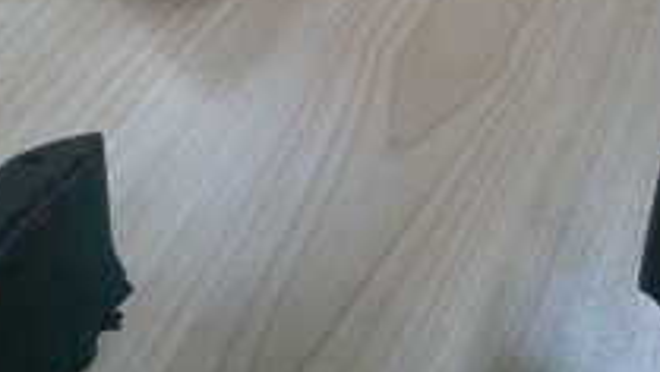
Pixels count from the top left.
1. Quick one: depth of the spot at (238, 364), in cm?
The camera sees the spot at (238, 364) at a depth of 11.6 cm.
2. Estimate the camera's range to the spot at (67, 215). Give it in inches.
Relative to the camera, the spot at (67, 215) sits at a depth of 3.3 in.
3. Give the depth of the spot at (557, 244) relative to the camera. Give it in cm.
From the lens, the spot at (557, 244) is about 13.0 cm away.
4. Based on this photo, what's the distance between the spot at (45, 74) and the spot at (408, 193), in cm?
The actual distance between the spot at (45, 74) and the spot at (408, 193) is close to 8.4 cm.
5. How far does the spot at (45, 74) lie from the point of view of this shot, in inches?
The spot at (45, 74) is at a depth of 5.9 in.
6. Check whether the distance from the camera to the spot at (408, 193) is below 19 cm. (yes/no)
yes
